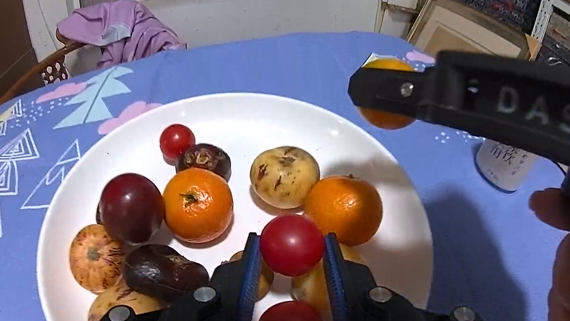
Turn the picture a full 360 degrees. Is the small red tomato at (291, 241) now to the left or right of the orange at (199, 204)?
Right
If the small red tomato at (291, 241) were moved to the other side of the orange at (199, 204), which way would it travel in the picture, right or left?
Left
